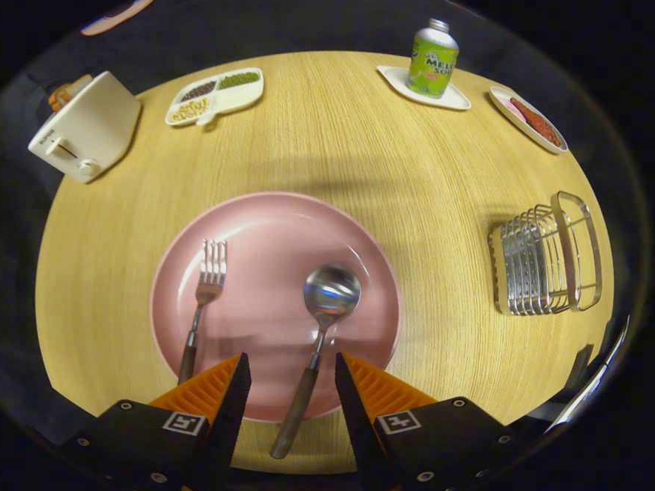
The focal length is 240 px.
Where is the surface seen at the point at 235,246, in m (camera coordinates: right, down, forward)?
(-0.082, 0.000, 0.207)

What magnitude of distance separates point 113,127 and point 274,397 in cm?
44.5

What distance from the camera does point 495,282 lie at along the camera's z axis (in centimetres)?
20.5

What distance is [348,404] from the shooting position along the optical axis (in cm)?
9.5

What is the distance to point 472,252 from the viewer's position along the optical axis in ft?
0.705

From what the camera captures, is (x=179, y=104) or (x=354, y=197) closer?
(x=354, y=197)

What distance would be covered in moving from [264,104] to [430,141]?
0.228 metres

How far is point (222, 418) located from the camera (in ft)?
0.222

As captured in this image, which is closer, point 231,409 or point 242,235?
point 231,409

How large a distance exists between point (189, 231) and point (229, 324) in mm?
101

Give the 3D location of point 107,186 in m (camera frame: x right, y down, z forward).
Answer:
(-0.331, -0.115, 0.248)

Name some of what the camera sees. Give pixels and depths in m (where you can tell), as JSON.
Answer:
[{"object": "wire cutlery holder", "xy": [543, 258]}, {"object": "wooden-handled fork", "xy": [203, 298], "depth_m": 0.186}, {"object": "round pink plate", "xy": [257, 228], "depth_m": 0.211}, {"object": "wooden-handled steel spoon", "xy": [331, 294], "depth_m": 0.178}]

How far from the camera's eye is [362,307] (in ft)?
0.624

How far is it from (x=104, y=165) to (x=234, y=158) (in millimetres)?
232

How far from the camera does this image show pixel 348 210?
8.99 inches

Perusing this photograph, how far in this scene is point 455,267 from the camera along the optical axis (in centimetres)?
21.0

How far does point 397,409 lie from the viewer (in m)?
0.077

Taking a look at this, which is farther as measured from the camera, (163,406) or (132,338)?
(132,338)
